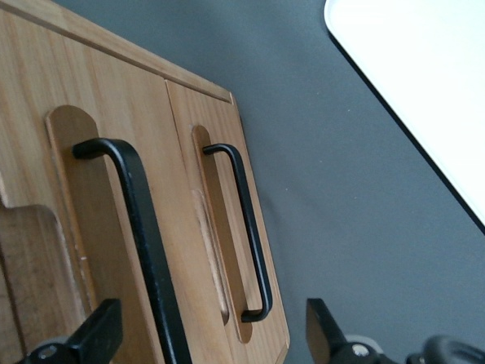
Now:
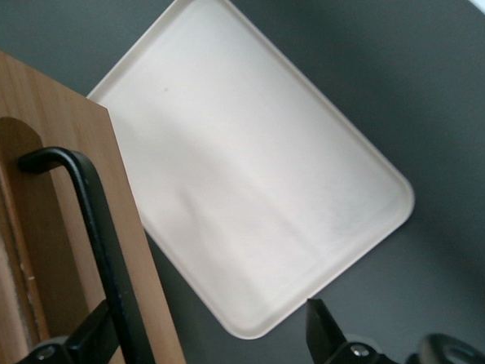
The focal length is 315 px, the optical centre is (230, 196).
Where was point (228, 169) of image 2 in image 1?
out of view
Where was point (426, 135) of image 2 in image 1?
out of view
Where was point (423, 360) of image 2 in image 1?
on the gripper
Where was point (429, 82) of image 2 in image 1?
out of view
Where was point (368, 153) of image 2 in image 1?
out of view
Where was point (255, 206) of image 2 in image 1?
out of view
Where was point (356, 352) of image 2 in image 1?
on the gripper
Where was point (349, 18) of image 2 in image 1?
out of view
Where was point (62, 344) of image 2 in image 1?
on the gripper
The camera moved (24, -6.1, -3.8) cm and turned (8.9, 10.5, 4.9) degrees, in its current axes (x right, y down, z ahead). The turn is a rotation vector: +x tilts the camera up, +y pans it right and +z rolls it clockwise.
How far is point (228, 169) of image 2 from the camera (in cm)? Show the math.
Match in image 1: out of view, so can't triangulate
Depth ≈ 38.7 cm
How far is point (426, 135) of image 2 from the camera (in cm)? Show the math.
Match in image 1: out of view, so can't triangulate
Depth ≈ 34.2 cm
